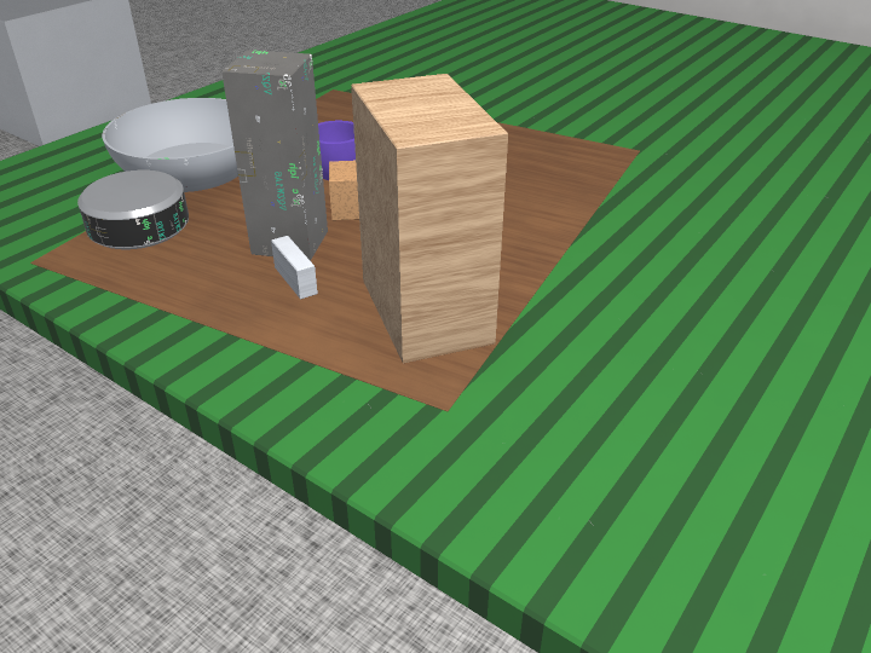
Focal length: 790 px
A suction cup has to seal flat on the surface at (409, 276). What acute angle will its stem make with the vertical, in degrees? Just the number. 90
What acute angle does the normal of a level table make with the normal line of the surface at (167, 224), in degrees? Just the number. 90
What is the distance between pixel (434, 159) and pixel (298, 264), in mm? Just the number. 175
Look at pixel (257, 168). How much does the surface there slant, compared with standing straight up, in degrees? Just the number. 0
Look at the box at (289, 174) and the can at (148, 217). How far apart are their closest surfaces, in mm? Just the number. 70
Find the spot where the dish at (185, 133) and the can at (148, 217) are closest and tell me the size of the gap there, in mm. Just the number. 4
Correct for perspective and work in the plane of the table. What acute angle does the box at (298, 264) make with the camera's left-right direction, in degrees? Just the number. 59
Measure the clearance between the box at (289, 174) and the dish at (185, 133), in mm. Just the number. 78
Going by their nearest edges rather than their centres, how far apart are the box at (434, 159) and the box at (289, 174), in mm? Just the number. 54
